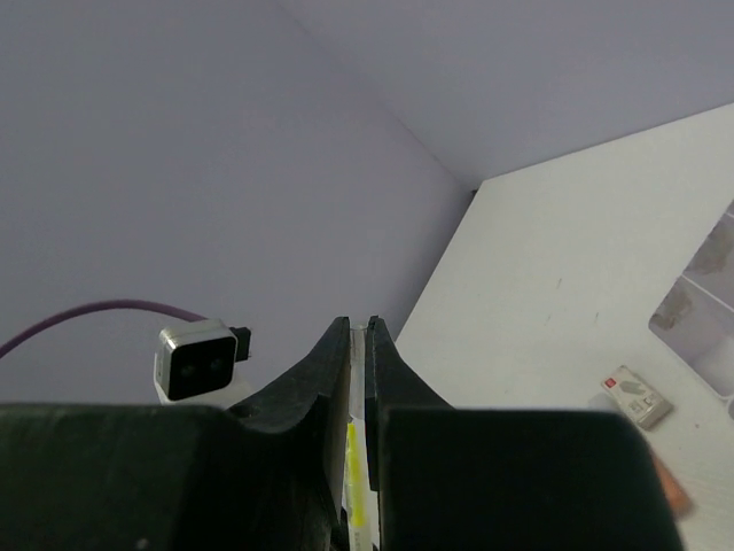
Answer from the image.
depth reading for the surface at 552,300: 0.57 m.
depth reading for the surface at 258,154: 0.75 m.
depth reading for the surface at 117,136: 0.64 m.
depth reading for the surface at 40,178: 0.59 m.
depth reading for the surface at 241,153: 0.73 m.
depth reading for the surface at 304,210: 0.78 m.
the surface at 304,210 to the surface at 258,154 straight line: 0.12 m.
the surface at 647,268 z distance from camera: 0.49 m.
